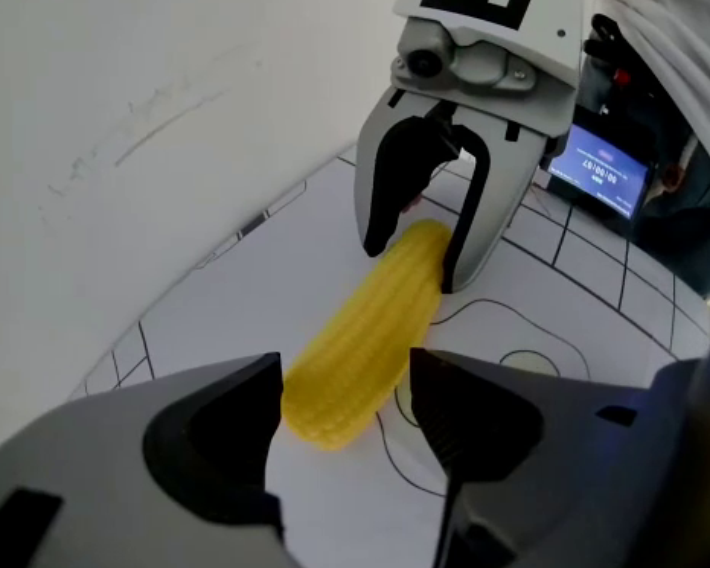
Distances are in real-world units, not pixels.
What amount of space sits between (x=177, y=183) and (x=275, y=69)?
0.14m

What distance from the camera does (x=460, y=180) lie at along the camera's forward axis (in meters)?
0.21

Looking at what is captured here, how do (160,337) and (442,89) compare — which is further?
(160,337)

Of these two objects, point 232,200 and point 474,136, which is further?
point 232,200

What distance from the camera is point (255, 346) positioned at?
0.16m

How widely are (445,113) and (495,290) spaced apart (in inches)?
4.78

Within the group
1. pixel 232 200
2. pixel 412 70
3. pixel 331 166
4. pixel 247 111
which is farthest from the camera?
pixel 331 166

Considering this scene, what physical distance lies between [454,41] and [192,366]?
268 millimetres

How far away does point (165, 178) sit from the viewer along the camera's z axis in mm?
140

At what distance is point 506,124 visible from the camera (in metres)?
0.08

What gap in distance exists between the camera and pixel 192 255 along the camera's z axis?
0.20m

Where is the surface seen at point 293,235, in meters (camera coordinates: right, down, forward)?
(-0.057, -0.044, 0.204)

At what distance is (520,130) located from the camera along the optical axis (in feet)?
0.25

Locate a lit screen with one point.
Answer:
[599, 177]

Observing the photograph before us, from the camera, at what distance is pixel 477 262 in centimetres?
10.8

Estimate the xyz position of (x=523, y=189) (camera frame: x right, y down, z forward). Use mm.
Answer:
(77, -40, 85)

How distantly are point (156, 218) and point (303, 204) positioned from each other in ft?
0.46

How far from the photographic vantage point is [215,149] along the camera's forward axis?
157mm

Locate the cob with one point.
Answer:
(364, 335)
